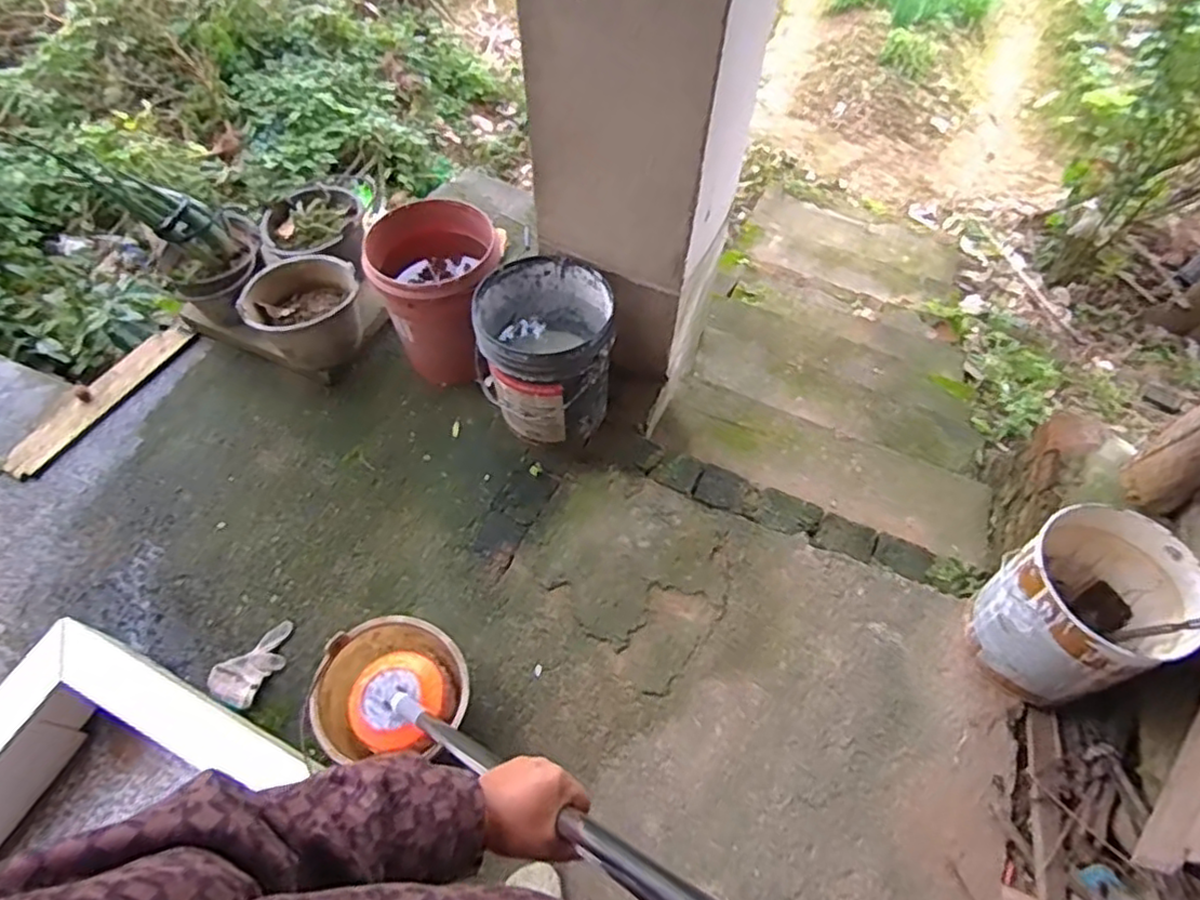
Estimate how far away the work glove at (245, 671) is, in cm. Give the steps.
Edges: (289, 620), (219, 701)
True span ≈ 21.9 cm
Span in pixels = sqrt((289 - 219)^2 + (701 - 620)^2) = 107 px
Focal length ≈ 680 px
Distance = focal length * true span / span in pixels = 680 * 21.9 / 107 = 139.2 cm
